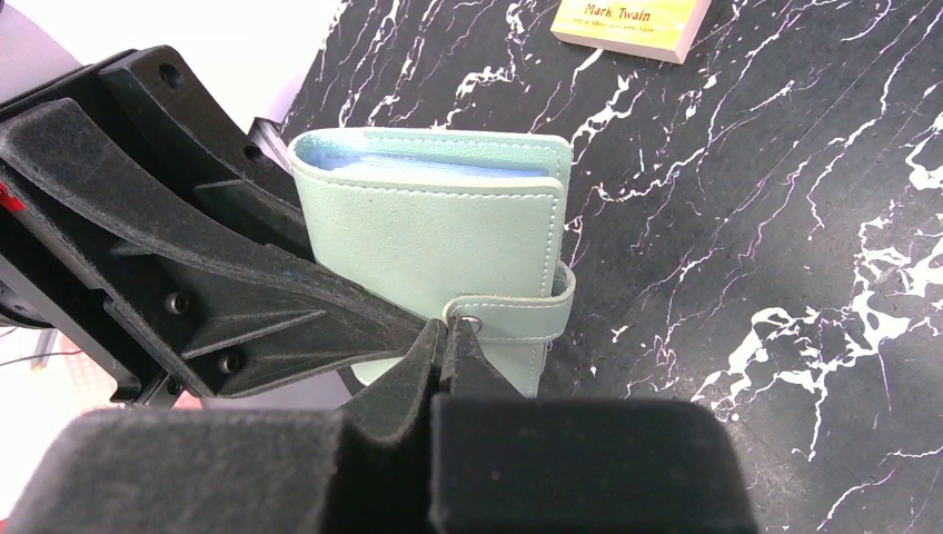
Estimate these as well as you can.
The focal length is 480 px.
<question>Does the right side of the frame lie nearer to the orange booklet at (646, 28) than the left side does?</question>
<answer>yes</answer>
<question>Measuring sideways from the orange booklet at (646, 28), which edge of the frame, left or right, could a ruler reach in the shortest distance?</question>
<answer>right</answer>
